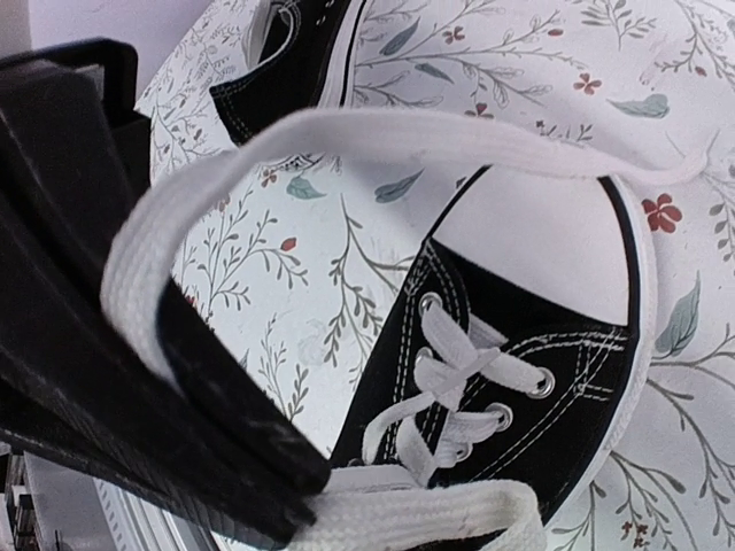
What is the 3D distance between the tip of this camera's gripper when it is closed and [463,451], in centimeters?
3.1

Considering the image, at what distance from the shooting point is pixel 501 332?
0.108 meters

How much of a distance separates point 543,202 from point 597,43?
0.114 m

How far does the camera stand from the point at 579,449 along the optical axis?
0.094m

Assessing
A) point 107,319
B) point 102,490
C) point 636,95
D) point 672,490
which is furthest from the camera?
point 102,490

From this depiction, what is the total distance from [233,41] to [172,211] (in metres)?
0.385

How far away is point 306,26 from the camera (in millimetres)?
192

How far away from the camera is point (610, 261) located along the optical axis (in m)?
0.097

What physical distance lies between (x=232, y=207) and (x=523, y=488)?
239 mm

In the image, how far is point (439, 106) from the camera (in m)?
0.182

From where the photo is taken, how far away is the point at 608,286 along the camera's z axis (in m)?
0.096

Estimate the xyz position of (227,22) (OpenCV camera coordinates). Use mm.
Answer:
(-158, -280, 357)

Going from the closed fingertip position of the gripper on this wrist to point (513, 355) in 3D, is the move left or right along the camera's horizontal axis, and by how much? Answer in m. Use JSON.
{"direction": "right", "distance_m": 0.040}

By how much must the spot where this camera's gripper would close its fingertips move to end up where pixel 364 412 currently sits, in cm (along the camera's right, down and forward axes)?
(-0.3, -0.5, 3.4)

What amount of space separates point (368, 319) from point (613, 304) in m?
0.105

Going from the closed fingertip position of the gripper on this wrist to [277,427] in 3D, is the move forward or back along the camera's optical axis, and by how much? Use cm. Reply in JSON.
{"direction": "back", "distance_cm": 5.0}

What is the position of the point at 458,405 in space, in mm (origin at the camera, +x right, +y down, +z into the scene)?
(24, 36, 101)

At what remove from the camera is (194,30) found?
413 millimetres

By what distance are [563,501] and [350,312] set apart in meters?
0.120

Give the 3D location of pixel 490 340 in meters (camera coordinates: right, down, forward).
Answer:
(0.035, 0.019, 0.109)

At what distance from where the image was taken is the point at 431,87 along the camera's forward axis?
187 millimetres

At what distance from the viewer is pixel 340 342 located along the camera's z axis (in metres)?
0.178

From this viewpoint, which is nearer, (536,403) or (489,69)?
(536,403)

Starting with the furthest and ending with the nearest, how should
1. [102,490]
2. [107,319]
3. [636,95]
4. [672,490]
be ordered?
[102,490] > [636,95] > [672,490] > [107,319]

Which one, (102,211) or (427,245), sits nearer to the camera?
(102,211)

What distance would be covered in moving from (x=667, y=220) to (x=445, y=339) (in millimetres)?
98

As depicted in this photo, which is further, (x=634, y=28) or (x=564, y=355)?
(x=634, y=28)
